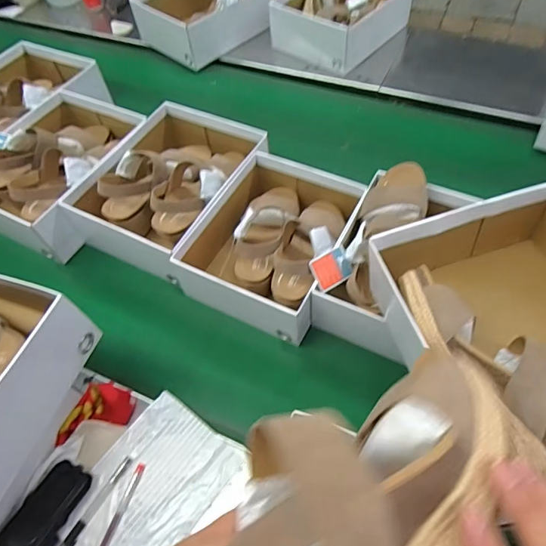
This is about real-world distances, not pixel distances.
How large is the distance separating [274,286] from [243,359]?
0.123 m

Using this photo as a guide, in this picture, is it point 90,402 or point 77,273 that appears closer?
point 90,402

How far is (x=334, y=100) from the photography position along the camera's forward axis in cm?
99.9

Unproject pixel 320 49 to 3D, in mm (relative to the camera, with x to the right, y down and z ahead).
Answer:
(117, -546, 1028)

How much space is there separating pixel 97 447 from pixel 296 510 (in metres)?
0.478

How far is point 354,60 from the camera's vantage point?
1.008m

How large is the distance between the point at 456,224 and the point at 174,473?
478mm

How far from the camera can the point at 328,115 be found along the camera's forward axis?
0.972 meters

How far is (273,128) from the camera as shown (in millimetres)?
957

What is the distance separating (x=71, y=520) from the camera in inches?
20.63

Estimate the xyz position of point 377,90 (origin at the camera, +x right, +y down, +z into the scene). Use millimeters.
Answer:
(248, -434, 997)

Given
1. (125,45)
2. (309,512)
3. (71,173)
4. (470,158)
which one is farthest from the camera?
(125,45)

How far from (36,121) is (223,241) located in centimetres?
47.1

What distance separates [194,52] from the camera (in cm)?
104.8

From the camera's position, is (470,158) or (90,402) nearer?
(90,402)

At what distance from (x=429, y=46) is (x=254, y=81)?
1.482ft

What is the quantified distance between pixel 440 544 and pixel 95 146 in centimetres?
88.3

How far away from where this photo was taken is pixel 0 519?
19.43 inches

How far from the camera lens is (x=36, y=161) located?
0.774 metres

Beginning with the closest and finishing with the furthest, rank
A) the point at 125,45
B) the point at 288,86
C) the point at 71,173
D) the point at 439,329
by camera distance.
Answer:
the point at 439,329
the point at 71,173
the point at 288,86
the point at 125,45

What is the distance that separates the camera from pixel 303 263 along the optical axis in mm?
602

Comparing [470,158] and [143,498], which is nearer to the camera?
[143,498]

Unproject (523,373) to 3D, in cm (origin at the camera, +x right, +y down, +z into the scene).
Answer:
(24.1, 9.6, 39.9)
